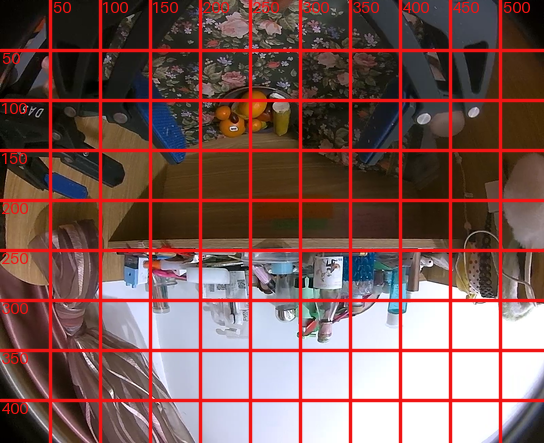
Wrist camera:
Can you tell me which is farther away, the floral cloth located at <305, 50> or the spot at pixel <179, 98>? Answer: the spot at pixel <179, 98>
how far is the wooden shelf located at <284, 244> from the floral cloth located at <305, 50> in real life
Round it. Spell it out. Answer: thirty-four centimetres
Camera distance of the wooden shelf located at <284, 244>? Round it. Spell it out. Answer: thirty-one centimetres
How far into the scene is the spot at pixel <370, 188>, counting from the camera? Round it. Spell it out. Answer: fifty-one centimetres
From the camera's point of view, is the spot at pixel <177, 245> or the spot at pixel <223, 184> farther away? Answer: the spot at pixel <223, 184>
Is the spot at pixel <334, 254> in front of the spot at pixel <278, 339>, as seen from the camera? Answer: yes
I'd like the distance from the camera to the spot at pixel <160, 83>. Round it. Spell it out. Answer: thirty-two centimetres
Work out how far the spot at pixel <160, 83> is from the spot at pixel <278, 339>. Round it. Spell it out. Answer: sixty-nine centimetres
